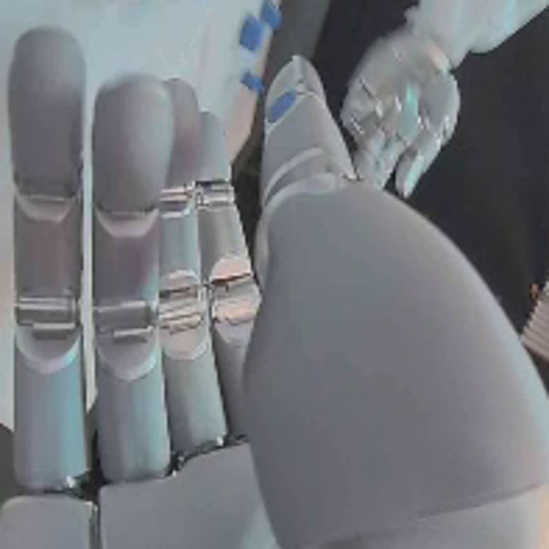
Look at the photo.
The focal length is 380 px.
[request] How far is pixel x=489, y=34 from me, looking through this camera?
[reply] Maybe 31.7 cm.
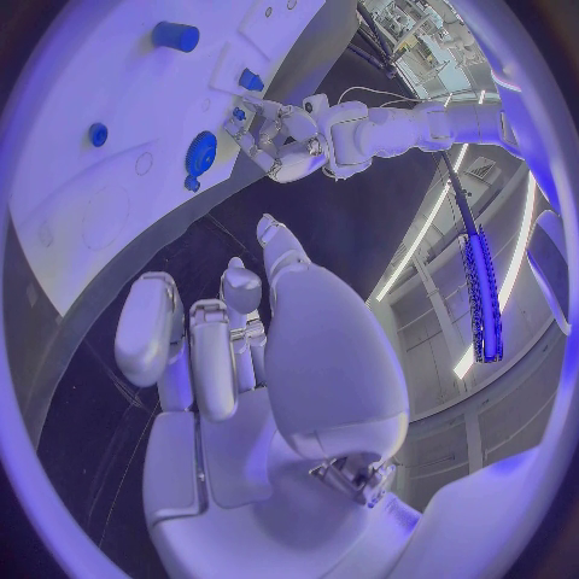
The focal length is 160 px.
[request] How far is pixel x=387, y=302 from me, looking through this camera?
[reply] Maybe 269.2 cm.
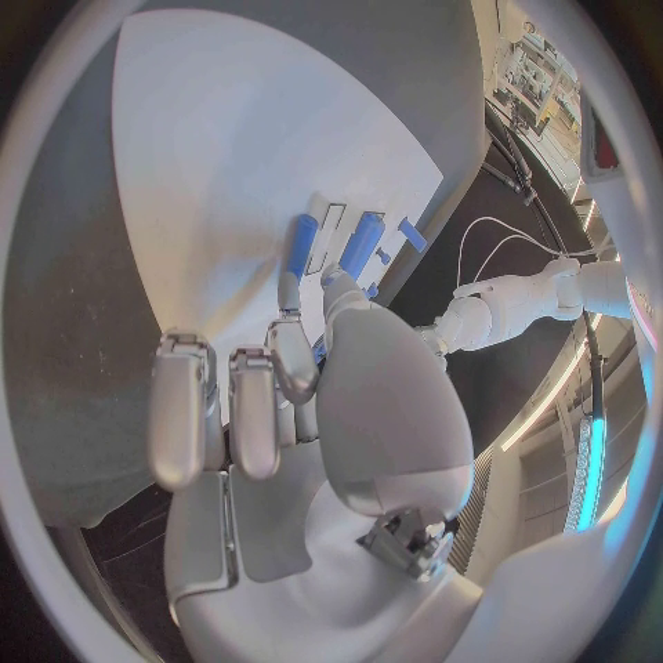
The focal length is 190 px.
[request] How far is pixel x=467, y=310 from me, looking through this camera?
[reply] Maybe 31.8 cm.
